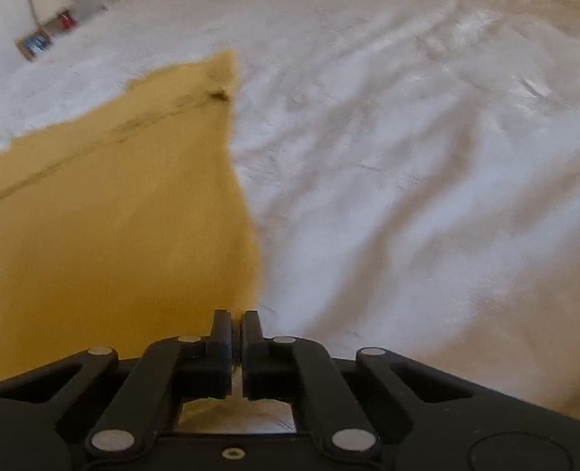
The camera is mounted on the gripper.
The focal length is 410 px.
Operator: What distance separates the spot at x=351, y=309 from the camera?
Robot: 18.5 centimeters
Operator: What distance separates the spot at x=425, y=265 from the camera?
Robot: 18.9 centimeters
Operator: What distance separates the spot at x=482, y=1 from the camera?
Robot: 40.5 centimeters
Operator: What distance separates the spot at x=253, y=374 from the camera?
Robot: 9.5 centimeters
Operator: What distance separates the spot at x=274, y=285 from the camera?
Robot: 21.4 centimeters
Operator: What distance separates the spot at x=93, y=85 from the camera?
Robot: 59.7 centimeters
